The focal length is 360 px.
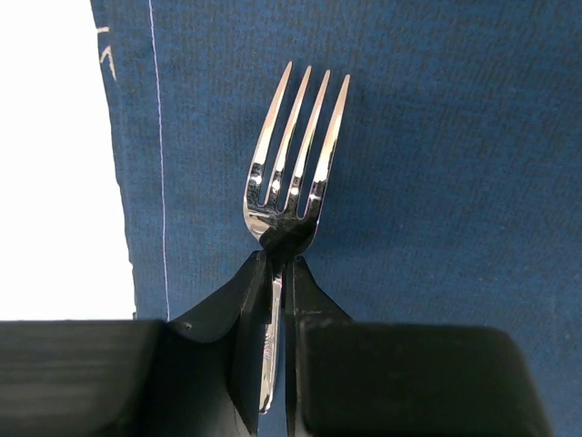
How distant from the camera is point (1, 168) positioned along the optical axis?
0.163 m

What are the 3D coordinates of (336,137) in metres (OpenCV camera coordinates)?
(0.016, -0.030, 0.126)

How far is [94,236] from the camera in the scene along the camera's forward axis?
0.174 m

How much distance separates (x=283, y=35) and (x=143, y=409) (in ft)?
0.378

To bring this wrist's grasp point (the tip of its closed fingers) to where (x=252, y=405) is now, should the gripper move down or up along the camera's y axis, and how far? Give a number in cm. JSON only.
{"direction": "down", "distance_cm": 2.6}

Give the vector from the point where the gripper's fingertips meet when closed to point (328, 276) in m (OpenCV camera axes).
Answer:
(0.023, 0.008, 0.013)

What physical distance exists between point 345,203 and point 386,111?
0.038 meters

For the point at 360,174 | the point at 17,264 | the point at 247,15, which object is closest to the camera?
the point at 247,15

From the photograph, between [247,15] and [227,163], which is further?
[227,163]

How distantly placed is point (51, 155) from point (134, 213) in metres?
0.042

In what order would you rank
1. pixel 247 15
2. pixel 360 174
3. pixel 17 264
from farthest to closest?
pixel 17 264 > pixel 360 174 > pixel 247 15

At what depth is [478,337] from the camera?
0.035m

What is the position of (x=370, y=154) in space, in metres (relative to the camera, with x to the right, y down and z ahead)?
(0.029, -0.025, 0.131)

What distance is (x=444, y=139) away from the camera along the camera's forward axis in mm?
125

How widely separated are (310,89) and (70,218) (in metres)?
0.131

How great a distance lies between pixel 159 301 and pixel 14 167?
92mm

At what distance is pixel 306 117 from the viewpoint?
0.419 ft

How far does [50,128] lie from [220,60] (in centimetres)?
8.2

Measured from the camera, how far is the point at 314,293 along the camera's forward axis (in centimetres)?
10.0

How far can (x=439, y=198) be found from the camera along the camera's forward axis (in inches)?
5.34

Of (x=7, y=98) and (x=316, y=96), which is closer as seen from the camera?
(x=316, y=96)

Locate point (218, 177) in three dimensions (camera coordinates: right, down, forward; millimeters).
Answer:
(-29, -18, 146)

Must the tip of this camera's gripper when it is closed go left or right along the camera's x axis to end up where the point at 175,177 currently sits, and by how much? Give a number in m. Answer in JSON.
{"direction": "left", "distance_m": 0.042}

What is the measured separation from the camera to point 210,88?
12.8 centimetres

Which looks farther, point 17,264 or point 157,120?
point 17,264

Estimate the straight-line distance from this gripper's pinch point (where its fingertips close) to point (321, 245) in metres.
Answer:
0.021

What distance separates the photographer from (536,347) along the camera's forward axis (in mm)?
164
